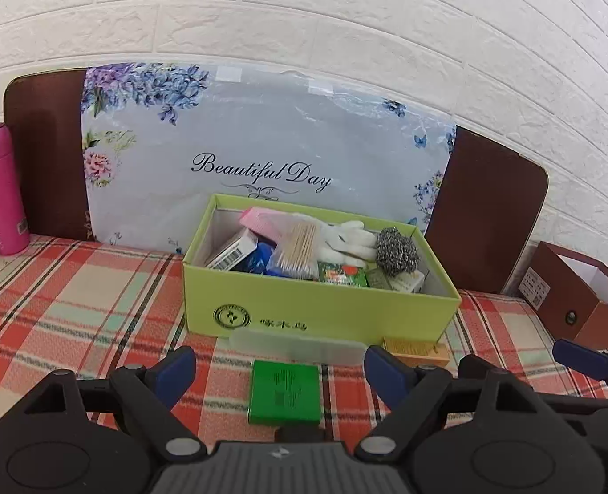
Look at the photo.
Operator: So how far away from us is the steel scourer at (397, 251) in this picture, in mm? Format: JSON
Robot: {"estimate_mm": 344}
Operator: Which is nearest the camera out of the white glove at (350, 235) and the green box at (285, 393)? Format: JSON
Robot: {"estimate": "green box"}
Operator: Identify the one closer to the camera: the frosted plastic case at (297, 346) or the spot at pixel (88, 471). Format: JSON
Robot: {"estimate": "spot at pixel (88, 471)"}
Operator: Could you estimate how far the lime-green box at (319, 311) is from the camera, in mm? Format: JSON
Robot: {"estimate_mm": 309}
Operator: Find the depth of the pink bottle at (1, 191). Answer in mm. Format: JSON
Robot: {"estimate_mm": 310}
